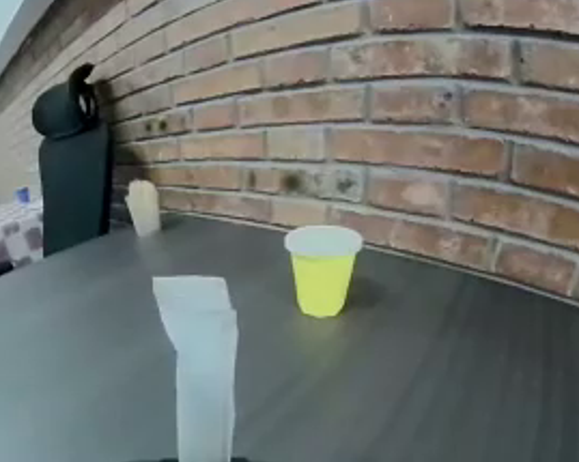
What's the distance between the point at [188, 130] and the straw at [203, 437]? 638 mm
What's the distance between the point at [349, 237] and the point at [214, 117]? 394 mm
What's the distance between the point at [192, 142] and the point at [239, 297]? 402 mm
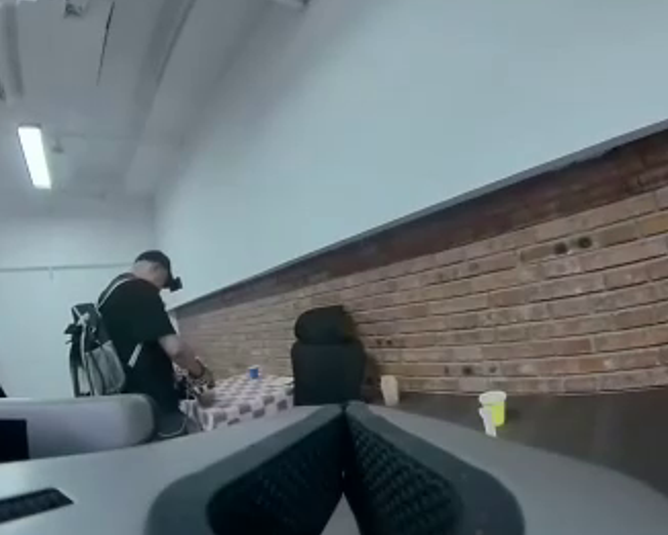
What's the distance between the point at [183, 294] and the point at [97, 214]? 1834 mm
What's the distance between the yellow cup at [492, 408] and the point at [275, 259]? 1190 mm
What's the distance between the point at [74, 158] and the point at [103, 236]? 1051 mm
